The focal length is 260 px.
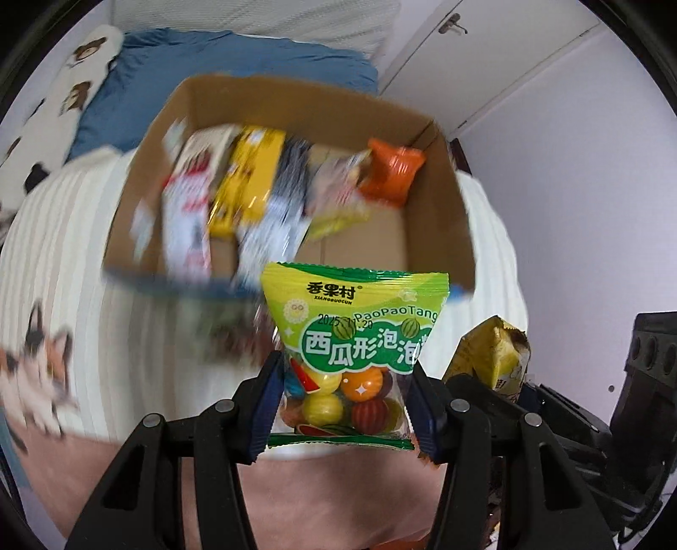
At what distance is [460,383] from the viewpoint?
128 mm

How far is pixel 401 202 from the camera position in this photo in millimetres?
322

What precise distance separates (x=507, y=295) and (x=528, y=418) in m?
0.407

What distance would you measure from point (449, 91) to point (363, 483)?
6.674 ft

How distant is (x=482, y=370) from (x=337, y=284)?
95mm

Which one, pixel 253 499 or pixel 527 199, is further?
pixel 527 199

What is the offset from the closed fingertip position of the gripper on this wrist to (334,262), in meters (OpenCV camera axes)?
(-0.004, -0.064, 0.169)

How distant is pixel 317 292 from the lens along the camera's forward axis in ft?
0.324

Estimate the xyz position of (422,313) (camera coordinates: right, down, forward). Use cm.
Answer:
(3.3, 1.0, 9.8)

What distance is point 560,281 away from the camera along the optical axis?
3.588 feet

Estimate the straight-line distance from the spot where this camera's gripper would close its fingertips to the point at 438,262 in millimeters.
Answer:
172

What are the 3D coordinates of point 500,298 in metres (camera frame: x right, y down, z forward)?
(0.278, 0.019, 0.382)

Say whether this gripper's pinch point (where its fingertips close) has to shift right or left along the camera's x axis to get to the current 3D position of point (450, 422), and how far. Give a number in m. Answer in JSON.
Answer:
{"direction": "right", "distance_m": 0.038}

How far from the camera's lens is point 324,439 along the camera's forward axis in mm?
97

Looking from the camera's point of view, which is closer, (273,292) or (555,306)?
(273,292)

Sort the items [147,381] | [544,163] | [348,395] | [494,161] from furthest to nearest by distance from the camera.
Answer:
[494,161] > [544,163] > [147,381] > [348,395]

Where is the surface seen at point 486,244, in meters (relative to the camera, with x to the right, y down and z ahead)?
(0.257, -0.074, 0.394)

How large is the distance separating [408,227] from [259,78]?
27.1cm

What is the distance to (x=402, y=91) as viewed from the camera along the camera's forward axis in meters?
1.343

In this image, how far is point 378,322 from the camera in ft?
0.322

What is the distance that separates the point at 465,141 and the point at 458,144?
0.081 m

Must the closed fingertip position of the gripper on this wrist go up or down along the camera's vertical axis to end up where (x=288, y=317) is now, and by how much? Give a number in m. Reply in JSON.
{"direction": "up", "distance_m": 0.023}

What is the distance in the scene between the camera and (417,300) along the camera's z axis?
98 millimetres

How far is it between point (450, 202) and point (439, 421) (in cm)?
22.8

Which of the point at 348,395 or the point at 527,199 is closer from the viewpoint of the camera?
the point at 348,395

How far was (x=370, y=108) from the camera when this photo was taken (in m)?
0.285

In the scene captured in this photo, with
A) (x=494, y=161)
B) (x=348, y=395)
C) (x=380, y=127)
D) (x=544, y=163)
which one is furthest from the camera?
(x=494, y=161)
